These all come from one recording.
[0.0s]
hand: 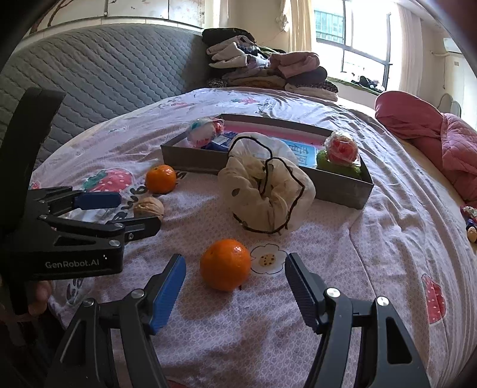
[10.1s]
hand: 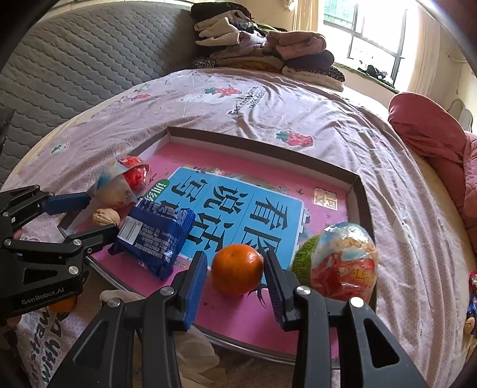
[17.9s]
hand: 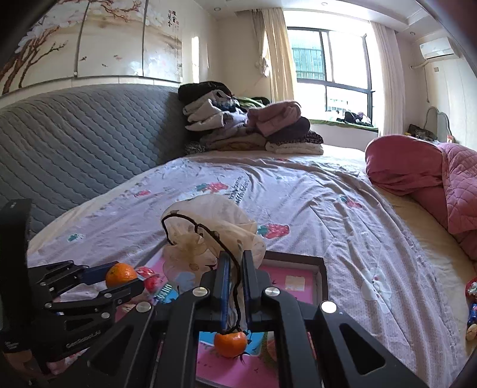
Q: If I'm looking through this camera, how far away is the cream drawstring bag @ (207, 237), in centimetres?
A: 12.5 cm
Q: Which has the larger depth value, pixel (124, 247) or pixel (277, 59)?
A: pixel (277, 59)
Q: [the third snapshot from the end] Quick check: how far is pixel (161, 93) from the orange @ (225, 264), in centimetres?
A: 109.3 cm
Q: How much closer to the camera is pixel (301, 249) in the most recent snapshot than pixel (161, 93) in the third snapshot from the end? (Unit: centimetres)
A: 50.2 cm
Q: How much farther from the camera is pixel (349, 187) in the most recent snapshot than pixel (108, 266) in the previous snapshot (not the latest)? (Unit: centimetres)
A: 41.5 cm
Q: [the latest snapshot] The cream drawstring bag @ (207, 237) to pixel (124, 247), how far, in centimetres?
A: 33.1 cm
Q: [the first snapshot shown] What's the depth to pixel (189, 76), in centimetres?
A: 100.1 cm
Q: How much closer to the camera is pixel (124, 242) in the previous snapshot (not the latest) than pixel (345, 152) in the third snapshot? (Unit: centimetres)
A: 101.6 cm
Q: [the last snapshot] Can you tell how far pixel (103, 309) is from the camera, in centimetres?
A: 10.4 cm
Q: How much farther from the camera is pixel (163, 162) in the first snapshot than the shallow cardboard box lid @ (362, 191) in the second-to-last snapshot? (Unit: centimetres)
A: 9.4 cm
